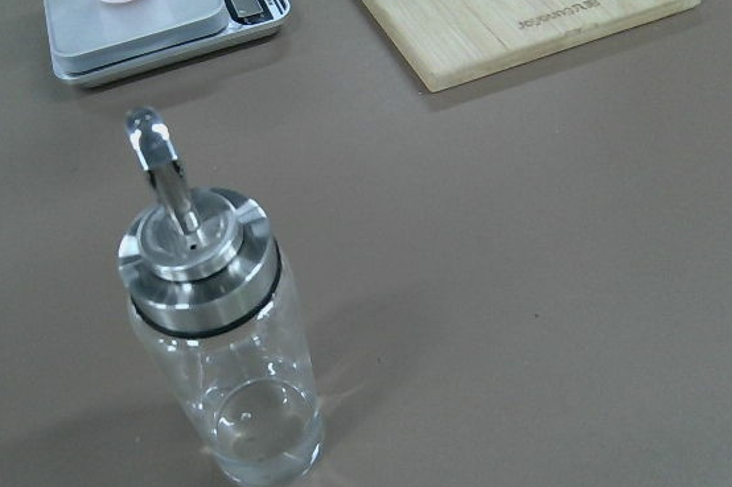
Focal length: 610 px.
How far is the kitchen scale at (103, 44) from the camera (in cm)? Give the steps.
Real span ≈ 17.4 cm
Edge pixels: (49, 36), (263, 36)
Span in pixels = 263 - 49 = 214 px
Depth = focal length · real span / span in pixels = 610 · 17.4 / 214 = 49.6 cm
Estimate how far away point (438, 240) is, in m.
0.393
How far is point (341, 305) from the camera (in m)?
0.373
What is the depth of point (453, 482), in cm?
30.9
